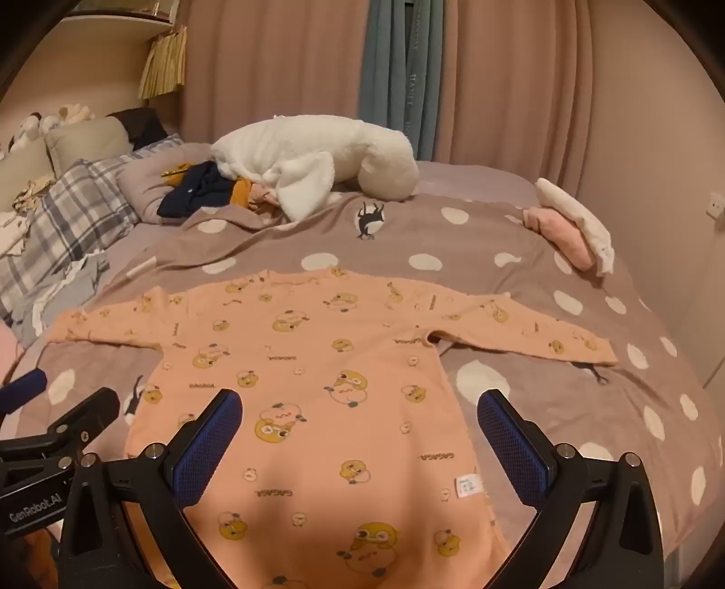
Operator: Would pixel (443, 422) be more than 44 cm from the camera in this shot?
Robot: no
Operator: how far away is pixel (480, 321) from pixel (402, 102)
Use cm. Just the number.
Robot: 117.3
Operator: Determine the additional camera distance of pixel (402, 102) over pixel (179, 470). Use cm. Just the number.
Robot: 96.3
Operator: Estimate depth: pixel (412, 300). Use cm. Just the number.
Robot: 41.9
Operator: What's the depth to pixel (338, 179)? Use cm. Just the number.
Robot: 60.1
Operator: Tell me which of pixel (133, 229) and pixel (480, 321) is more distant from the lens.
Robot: pixel (133, 229)
